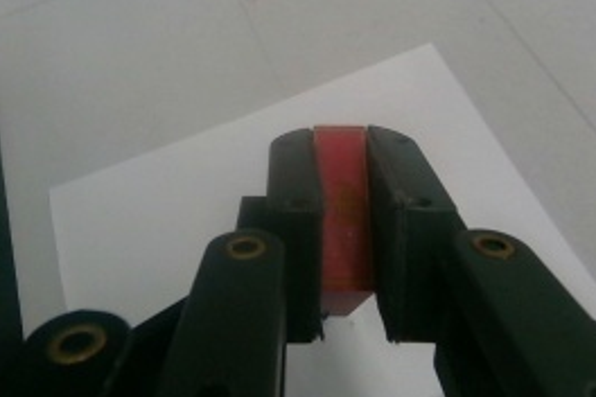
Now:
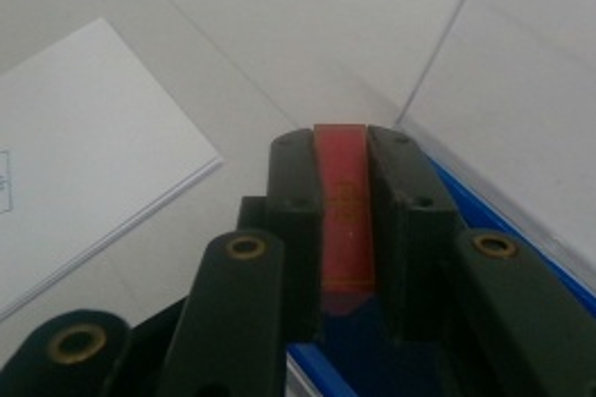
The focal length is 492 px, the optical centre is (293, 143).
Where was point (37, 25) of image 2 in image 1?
[336, 29]
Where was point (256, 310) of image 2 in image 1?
on the gripper
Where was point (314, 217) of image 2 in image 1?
on the gripper
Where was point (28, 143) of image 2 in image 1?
hidden
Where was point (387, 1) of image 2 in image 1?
out of view
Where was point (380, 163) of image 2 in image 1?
on the gripper
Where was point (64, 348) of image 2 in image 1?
on the gripper
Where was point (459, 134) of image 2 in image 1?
out of view
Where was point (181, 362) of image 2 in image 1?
on the gripper
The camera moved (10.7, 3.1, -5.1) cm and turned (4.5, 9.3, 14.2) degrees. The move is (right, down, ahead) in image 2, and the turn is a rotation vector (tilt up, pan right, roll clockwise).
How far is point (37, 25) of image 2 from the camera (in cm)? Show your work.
Same point in image 1: (336, 29)
Lens distortion: small
With the camera's turn undone = (336, 29) rotated by (-4.5, -9.3, -14.2) degrees = (232, 71)
Shift in x = 232 - 37 = 195 px
Pixels from centre = 232 - 293 = -61 px
Depth = (focal length × move right - pixels from centre × move ahead) / shift = (492 × 10.7 - (-61) × (-5.1)) / 195 = (5264.4 - 311.1) / 195 = 4953.3 / 195 = 25.4 cm
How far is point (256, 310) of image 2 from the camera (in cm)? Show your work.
Same point in image 1: it moves with the camera, so can't triangulate
Depth ≈ 5.9 cm
